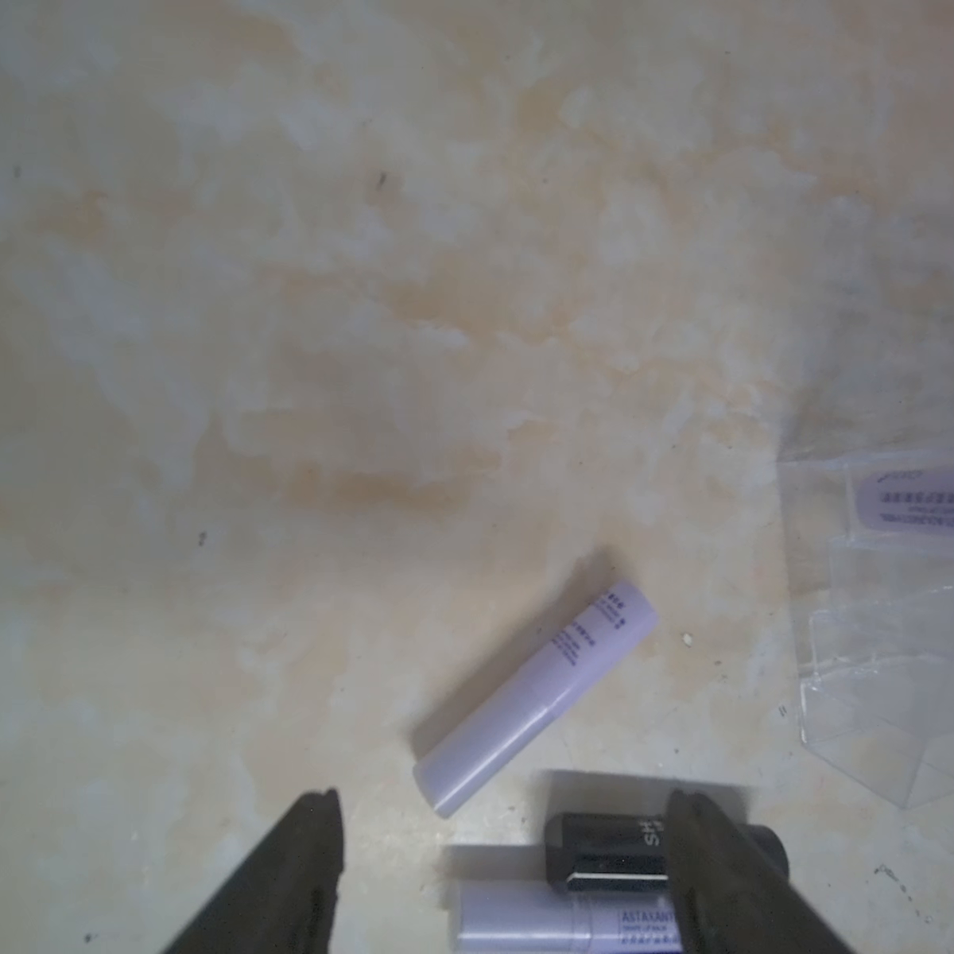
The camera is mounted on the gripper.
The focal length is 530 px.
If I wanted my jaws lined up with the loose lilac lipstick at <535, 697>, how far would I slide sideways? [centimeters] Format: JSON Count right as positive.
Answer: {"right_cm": 1.3}
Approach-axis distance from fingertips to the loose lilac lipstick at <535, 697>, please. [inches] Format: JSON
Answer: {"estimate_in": 1.9}
